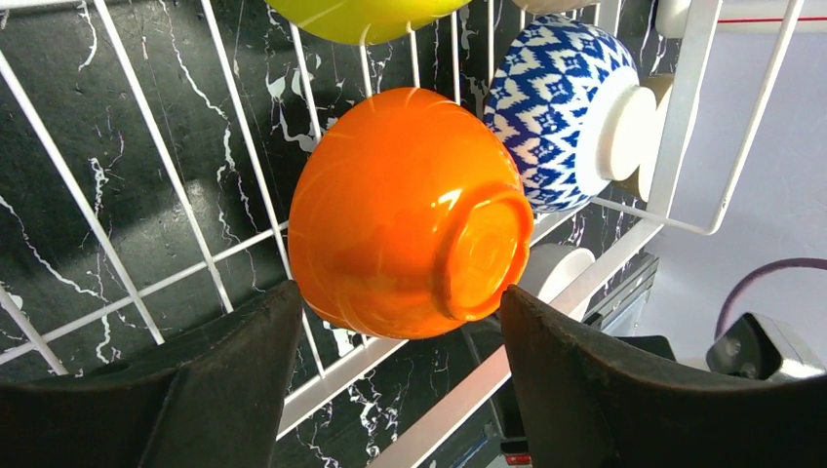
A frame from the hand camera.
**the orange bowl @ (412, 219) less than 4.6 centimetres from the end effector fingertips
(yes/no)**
yes

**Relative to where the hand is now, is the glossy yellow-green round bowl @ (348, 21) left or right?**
left

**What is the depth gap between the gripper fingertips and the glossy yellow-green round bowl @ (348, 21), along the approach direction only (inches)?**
2.4 inches

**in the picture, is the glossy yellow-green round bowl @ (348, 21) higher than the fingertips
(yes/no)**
yes

